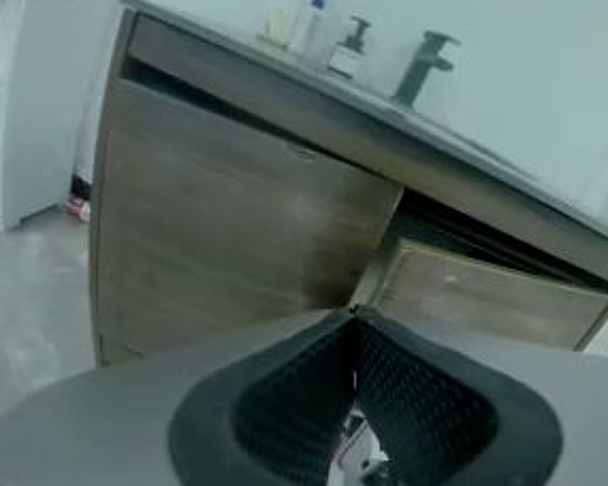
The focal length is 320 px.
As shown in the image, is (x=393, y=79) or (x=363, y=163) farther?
(x=393, y=79)

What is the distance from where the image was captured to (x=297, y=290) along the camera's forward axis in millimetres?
453

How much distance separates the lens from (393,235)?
0.40 meters

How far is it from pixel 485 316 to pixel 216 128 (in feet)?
1.34

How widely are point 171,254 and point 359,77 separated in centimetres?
59.4

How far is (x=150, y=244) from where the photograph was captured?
0.46 m

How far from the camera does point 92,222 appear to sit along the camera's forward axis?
46.5 cm

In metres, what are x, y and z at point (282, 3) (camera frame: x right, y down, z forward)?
(-0.070, -0.591, 0.660)

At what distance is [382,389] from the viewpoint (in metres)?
0.10

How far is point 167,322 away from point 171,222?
0.20 meters

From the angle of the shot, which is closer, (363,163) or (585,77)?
(363,163)

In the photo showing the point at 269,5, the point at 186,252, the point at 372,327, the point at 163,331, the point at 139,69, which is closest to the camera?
the point at 372,327

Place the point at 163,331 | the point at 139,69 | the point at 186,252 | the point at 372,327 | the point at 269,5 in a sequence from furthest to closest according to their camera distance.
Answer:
1. the point at 269,5
2. the point at 163,331
3. the point at 186,252
4. the point at 139,69
5. the point at 372,327

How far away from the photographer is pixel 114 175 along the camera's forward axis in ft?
1.36

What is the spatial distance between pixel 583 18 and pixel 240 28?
0.94m

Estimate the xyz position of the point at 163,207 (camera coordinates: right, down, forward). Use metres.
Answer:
(-0.189, -0.041, 0.424)

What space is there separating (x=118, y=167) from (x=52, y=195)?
2.957 feet

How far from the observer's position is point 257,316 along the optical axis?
1.607ft

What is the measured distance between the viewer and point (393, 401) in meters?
0.10

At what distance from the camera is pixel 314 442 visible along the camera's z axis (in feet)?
0.34

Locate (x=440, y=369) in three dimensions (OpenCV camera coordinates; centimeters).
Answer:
(3.2, 3.2, 7.6)

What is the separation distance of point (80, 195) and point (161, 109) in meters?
1.04

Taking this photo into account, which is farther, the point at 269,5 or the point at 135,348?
the point at 269,5
